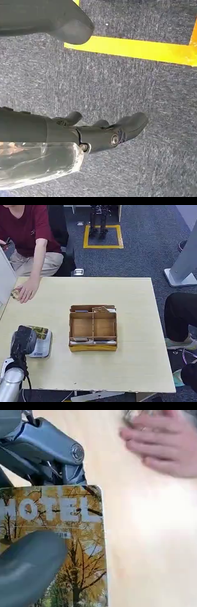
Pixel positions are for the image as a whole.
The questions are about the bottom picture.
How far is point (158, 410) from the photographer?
467 mm

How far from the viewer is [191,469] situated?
428 millimetres

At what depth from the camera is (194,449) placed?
16.38 inches

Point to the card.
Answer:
(76, 571)

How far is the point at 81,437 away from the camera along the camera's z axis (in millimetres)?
317
